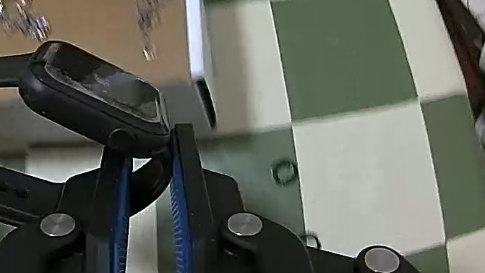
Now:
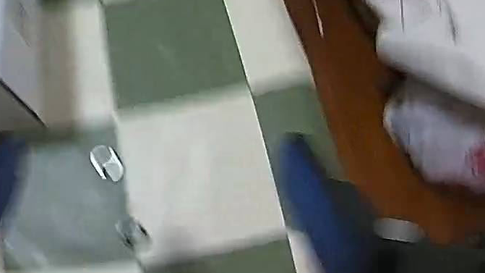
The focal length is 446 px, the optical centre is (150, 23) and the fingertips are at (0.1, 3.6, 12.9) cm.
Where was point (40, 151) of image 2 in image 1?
[209, 153]
